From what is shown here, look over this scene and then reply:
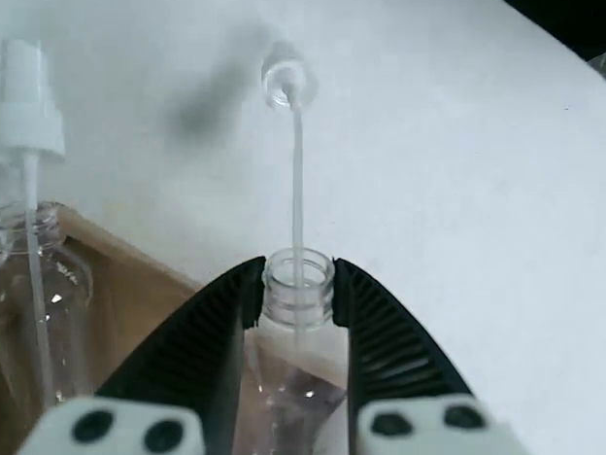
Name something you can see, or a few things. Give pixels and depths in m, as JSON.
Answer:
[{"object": "open bottle", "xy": [289, 392], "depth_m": 0.195}]

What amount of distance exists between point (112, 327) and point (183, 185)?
7.8 cm

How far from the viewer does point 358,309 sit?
0.11 metres

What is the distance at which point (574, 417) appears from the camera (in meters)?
0.26

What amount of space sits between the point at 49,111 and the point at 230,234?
0.11 metres

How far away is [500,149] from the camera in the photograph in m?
0.27

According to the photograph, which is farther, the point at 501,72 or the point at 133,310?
the point at 501,72

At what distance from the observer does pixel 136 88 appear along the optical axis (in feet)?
0.77

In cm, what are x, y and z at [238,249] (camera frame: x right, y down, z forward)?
(-3.4, 1.2, 23.1)

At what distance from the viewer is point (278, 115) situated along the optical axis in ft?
0.81

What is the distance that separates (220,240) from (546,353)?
201 mm

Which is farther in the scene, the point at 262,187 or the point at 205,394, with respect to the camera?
the point at 262,187

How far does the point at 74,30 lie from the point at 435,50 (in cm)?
20.7

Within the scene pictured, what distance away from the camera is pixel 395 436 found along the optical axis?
72 mm

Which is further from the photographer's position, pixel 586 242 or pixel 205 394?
pixel 586 242

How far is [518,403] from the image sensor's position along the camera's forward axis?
25.0 centimetres

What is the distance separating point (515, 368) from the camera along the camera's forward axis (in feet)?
0.83

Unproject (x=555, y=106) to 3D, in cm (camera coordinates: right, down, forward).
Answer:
(16.5, -7.9, 28.5)
